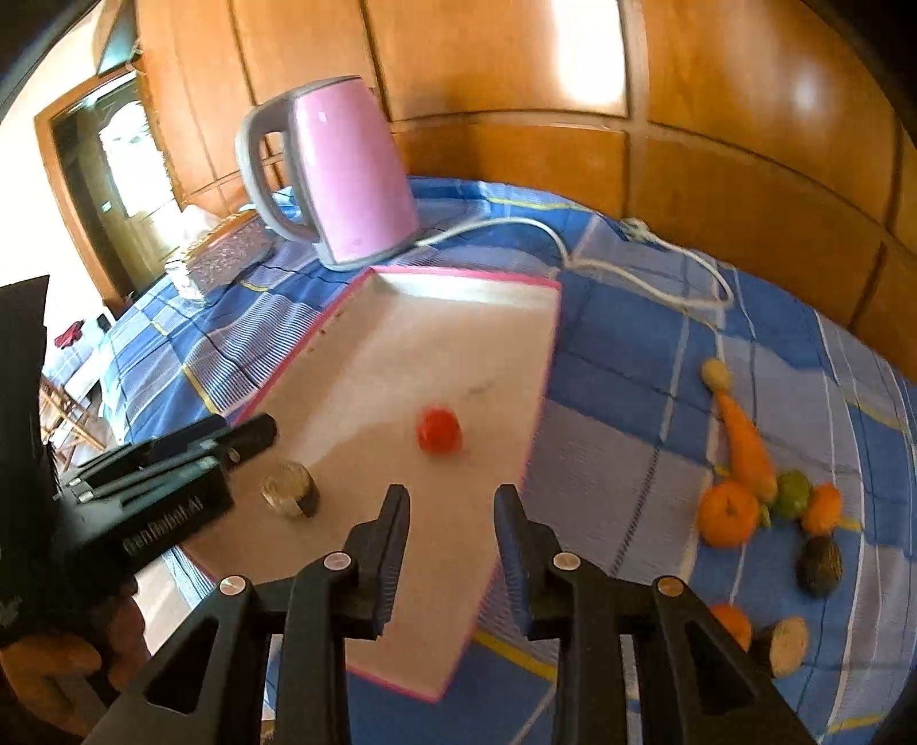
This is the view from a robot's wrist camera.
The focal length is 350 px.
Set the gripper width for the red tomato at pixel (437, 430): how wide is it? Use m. 0.026
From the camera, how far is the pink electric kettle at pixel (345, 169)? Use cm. 30.8
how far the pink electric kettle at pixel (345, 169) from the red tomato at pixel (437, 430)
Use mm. 304
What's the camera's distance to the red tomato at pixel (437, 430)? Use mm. 202
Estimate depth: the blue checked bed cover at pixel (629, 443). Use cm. 20.2
